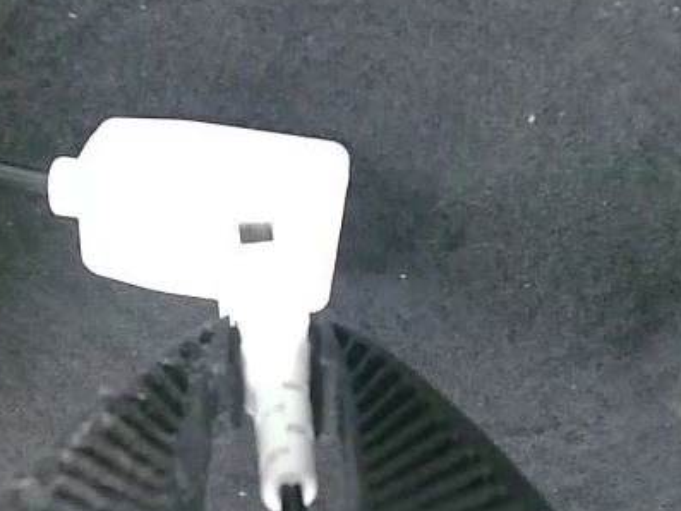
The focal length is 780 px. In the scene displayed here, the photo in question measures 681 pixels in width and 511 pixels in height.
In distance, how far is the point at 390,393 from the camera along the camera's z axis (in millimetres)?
111

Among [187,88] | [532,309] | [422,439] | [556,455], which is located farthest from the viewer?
[556,455]

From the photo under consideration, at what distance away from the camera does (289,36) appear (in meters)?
0.139

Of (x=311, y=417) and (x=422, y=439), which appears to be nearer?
(x=422, y=439)

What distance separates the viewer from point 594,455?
0.191 meters

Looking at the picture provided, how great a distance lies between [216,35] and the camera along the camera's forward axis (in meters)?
0.140

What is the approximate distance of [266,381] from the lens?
11.9 cm

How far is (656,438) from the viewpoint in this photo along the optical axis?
0.187 metres

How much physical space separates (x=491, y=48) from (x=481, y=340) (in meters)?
0.066

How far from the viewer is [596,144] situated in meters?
0.147

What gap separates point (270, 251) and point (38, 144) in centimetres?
6.2

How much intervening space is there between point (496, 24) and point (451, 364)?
0.255 ft

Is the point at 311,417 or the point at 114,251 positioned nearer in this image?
the point at 311,417

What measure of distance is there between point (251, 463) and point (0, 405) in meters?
0.065

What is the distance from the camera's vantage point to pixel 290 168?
136 mm

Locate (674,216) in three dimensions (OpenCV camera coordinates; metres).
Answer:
(0.065, -0.008, 0.155)

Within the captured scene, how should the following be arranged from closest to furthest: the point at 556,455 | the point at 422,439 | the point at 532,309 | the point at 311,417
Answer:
the point at 422,439, the point at 311,417, the point at 532,309, the point at 556,455

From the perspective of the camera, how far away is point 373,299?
0.557 ft

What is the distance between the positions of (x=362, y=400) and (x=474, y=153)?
0.199 feet

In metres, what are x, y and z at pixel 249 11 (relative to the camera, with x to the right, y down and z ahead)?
(-0.016, -0.043, 0.137)

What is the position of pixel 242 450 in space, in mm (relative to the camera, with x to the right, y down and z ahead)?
(-25, 49, 198)

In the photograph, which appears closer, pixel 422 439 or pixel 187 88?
pixel 422 439

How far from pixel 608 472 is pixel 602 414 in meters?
0.020
